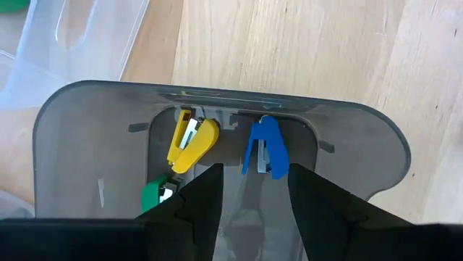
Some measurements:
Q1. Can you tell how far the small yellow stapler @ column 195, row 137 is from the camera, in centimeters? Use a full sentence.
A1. Along the camera's viewing axis, the small yellow stapler @ column 195, row 137 is 15.7 centimeters out.

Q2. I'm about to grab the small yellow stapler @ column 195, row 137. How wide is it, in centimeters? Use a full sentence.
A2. The real-world width of the small yellow stapler @ column 195, row 137 is close to 2.6 centimeters.

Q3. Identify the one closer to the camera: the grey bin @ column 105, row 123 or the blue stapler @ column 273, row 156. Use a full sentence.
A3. Comparing the grey bin @ column 105, row 123 and the blue stapler @ column 273, row 156, the smaller distance from the camera belongs to the blue stapler.

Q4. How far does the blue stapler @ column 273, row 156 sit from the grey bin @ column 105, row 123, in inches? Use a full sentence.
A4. The actual distance between the grey bin @ column 105, row 123 and the blue stapler @ column 273, row 156 is close to 4.9 inches.

